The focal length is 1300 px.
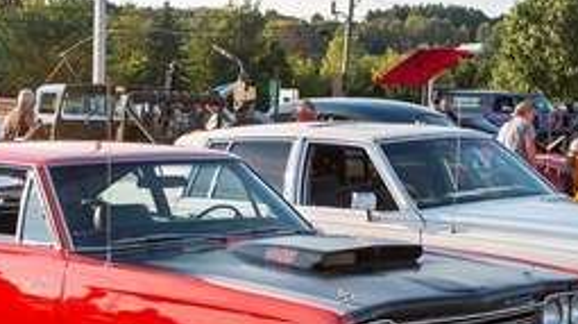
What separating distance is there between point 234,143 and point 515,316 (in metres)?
4.16

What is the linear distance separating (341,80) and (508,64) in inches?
1261

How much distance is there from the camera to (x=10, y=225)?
20.5ft

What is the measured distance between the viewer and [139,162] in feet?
21.0

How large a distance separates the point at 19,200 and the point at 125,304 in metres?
1.12

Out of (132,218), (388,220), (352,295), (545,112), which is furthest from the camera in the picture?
(545,112)

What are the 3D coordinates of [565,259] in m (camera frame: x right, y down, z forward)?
(1.62, 0.57, 7.53)

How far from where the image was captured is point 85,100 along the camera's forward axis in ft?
61.5

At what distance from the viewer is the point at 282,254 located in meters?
5.67

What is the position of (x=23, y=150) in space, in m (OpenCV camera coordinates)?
(-1.30, -0.06, 6.50)

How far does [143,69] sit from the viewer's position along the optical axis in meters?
77.5

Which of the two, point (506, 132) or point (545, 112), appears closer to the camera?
point (506, 132)

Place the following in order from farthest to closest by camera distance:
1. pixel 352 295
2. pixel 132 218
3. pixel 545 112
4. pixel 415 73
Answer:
pixel 545 112 > pixel 415 73 > pixel 132 218 > pixel 352 295

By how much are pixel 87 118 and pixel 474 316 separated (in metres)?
12.9

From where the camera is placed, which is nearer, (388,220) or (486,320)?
(486,320)

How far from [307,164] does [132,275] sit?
3.47m

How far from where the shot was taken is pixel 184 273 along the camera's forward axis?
215 inches

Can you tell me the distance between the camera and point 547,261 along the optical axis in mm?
7592

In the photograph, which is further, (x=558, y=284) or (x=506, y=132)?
(x=506, y=132)

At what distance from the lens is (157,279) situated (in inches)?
214

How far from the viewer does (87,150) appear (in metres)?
6.59

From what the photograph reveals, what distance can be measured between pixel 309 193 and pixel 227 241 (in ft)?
8.89

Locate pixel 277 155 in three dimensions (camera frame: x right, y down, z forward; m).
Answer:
(-0.08, -0.05, 9.09)
